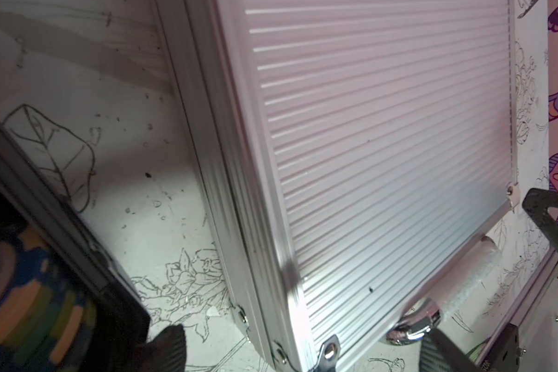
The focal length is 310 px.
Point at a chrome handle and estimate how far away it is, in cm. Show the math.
Position in the image: (417, 323)
Edge pixels: (393, 344), (438, 305)
Size in the image = √((438 - 393)² + (344 - 305)²) = 60 px
Real size ≈ 2.8 cm
Distance = focal length × real size / size in the image = 310 × 2.8 / 60 = 14.5 cm
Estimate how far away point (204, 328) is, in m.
0.156
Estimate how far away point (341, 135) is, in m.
0.117
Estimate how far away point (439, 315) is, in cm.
15.3
